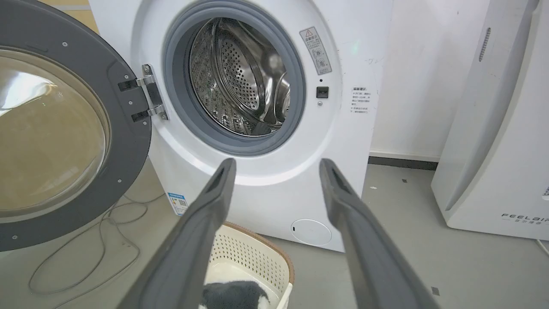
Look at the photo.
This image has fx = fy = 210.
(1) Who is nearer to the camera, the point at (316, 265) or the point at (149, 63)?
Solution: The point at (149, 63) sits closer.
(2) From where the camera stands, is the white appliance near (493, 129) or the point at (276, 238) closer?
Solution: The white appliance near (493, 129), by the look of it.
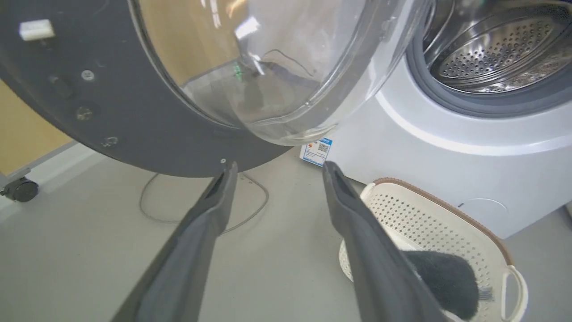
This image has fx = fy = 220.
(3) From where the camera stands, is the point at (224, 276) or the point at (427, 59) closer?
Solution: The point at (427, 59), by the look of it.
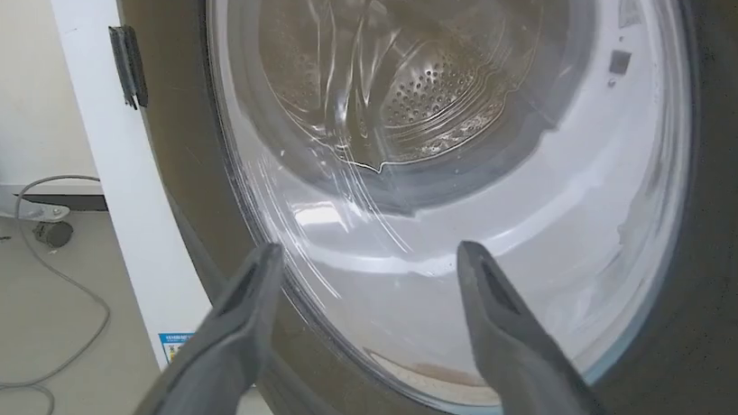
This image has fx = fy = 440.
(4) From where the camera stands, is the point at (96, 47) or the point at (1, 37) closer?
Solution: The point at (96, 47), by the look of it.
